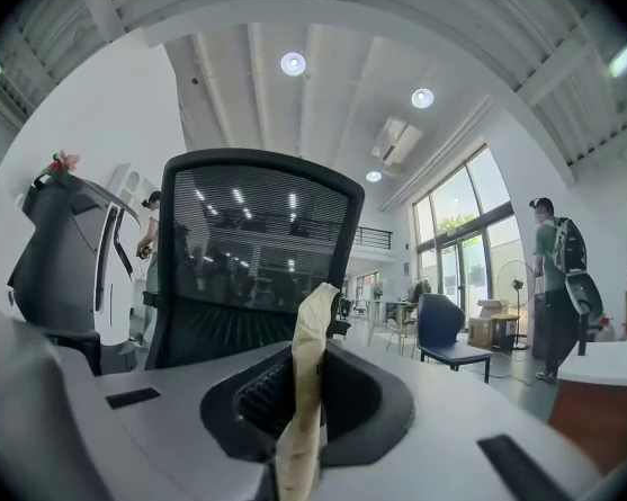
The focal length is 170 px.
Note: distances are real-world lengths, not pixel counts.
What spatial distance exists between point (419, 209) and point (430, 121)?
289.5cm

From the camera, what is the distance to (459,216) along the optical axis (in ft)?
11.673

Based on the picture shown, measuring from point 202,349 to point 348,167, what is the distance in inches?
259.71

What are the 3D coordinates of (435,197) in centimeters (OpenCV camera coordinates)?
(380.1, -167.8, 456.5)

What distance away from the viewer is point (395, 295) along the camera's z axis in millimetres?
5459

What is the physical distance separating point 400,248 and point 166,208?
6357 mm

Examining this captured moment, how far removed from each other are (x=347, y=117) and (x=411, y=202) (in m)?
3.538

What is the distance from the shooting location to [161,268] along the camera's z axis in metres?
0.336

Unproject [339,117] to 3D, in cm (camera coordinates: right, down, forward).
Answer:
(75.8, -389.6, 424.9)

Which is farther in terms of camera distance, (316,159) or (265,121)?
(316,159)

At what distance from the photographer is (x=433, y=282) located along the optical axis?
423.2 centimetres

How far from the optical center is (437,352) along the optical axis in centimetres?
84.2

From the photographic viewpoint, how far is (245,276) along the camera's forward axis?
0.362 m

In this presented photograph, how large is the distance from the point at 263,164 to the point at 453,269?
4950 millimetres

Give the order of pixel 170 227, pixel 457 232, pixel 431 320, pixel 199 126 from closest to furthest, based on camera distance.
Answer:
pixel 170 227, pixel 431 320, pixel 457 232, pixel 199 126

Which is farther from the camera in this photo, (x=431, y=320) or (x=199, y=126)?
(x=199, y=126)

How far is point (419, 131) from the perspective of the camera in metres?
3.637

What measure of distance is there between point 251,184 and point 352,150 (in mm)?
6000

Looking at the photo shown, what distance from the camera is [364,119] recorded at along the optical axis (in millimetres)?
4109

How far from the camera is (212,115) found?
4.061 m

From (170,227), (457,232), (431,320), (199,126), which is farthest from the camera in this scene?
(199,126)

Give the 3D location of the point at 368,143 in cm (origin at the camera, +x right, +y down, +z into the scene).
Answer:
(175.0, -341.1, 479.0)

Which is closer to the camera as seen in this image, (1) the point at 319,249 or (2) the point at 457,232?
(1) the point at 319,249
